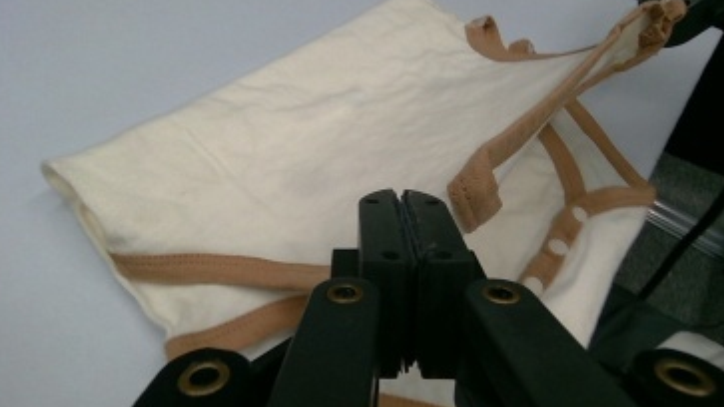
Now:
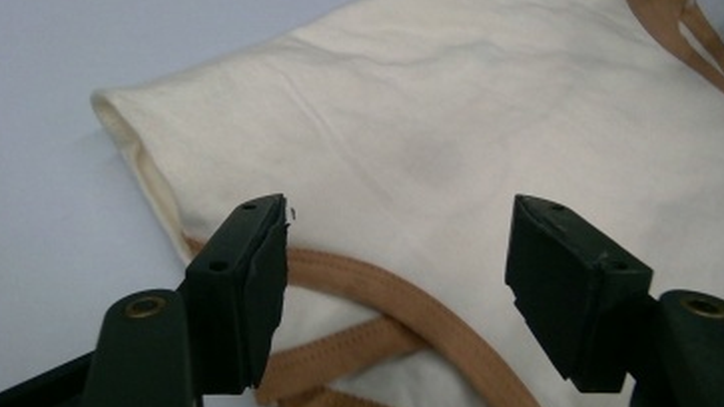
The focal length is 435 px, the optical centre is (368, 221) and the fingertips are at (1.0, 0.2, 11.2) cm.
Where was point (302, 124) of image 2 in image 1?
[202, 165]
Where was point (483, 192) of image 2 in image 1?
[343, 197]
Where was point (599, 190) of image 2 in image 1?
[437, 189]
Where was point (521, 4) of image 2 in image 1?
[386, 59]
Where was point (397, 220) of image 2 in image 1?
[277, 224]
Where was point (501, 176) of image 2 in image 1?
[357, 184]
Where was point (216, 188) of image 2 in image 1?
[132, 214]
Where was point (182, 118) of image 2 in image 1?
[104, 168]
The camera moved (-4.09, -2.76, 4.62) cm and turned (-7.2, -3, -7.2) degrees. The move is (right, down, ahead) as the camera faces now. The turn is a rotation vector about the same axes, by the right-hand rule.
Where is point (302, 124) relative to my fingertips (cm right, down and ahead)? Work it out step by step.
Match in image 1: (202, 165)
Lens distortion: small
Without the rotation = (202, 165) rotated by (7.2, 3, 7.2) degrees = (235, 91)
Parallax in x = 235 − 302 = -67 px
Pixels from centre = 235 − 368 = -133 px
Depth = (focal length × move right − pixels from centre × move ahead) / parallax = (435 × (-4.09) − (-133) × 4.62) / (-67) = (-1779.15 − (-614.46)) / (-67) = -1164.69 / (-67) = 17.4 cm
Right of the camera = (x − centre x) × depth / focal length = (302 − 368) × 17.4 / 435 = -2.6 cm
Down from the camera = (y − centre y) × depth / focal length = (124 − 221) × 17.4 / 435 = -3.9 cm
Offset = (right, down, depth) − fingertips = (-2.6, -3.9, 17.4) − (1.0, 0.2, 11.2) = (-3.6, -4.1, 6.2) cm
Between the fingers? no
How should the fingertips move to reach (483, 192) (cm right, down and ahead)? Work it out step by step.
Match in image 1: (343, 197)
Lens distortion: small
Without the rotation = (343, 197) rotated by (7.2, 3, 7.2) degrees = (372, 140)
Parallax in x = 372 − 483 = -111 px
Pixels from centre = 372 − 368 = 4 px
Depth = (focal length × move right − pixels from centre × move ahead) / parallax = (435 × (-4.09) − 4 × 4.62) / (-111) = (-1779.15 − 18.48) / (-111) = -1797.63 / (-111) = 16.2 cm
Right of the camera = (x − centre x) × depth / focal length = (483 − 368) × 16.2 / 435 = 4.3 cm
Down from the camera = (y − centre y) × depth / focal length = (192 − 221) × 16.2 / 435 = -1.1 cm
Offset = (right, down, depth) − fingertips = (4.3, -1.1, 16.2) − (1.0, 0.2, 11.2) = (3.3, -1.3, 5.0) cm
Between the fingers? no
